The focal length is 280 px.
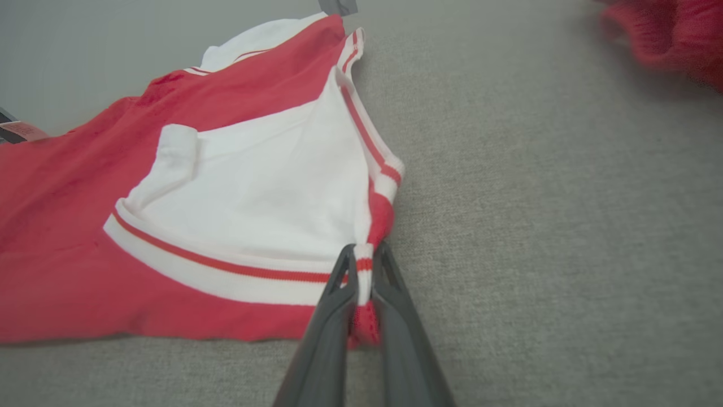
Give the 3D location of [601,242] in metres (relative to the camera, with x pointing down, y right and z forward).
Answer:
(0.005, 0.081, 0.092)

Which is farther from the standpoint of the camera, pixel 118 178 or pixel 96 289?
pixel 118 178

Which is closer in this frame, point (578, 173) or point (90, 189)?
point (578, 173)

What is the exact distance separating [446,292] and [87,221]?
220 millimetres

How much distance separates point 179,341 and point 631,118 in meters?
0.217

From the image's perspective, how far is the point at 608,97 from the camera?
0.121 meters

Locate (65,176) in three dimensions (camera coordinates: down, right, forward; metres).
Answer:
(-0.038, -0.225, 0.204)

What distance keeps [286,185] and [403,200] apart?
57mm

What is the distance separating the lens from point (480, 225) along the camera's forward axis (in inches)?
4.23

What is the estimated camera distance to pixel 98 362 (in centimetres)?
13.0

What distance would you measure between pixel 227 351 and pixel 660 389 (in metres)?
0.143

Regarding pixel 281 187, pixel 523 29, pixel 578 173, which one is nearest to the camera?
pixel 578 173

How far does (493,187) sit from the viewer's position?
114 mm

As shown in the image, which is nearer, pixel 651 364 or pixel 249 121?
pixel 651 364

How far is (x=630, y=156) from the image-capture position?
4.08 inches

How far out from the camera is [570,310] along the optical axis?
8.5cm

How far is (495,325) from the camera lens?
8.9cm

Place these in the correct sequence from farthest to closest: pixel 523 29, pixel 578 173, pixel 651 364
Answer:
pixel 523 29 > pixel 578 173 > pixel 651 364

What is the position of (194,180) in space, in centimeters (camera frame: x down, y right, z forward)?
(-2.7, -9.6, 16.1)

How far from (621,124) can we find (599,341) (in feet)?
0.300

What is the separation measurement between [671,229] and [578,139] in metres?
0.047

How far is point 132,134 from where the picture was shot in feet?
0.699

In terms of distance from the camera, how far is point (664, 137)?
104 mm
